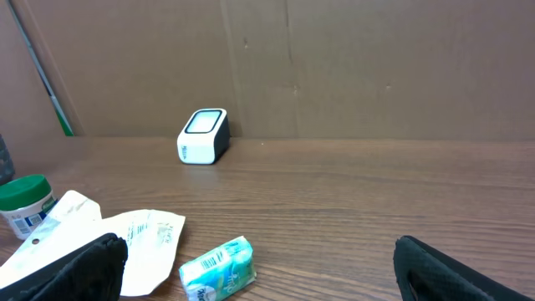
I need the offset from my fingertips to the teal pack at (219, 267) along my own left/right, up/down and forward/back axes. Reply in plain English.
Looks like 4.6 centimetres to the left, 14.8 centimetres down and 12.4 centimetres forward.
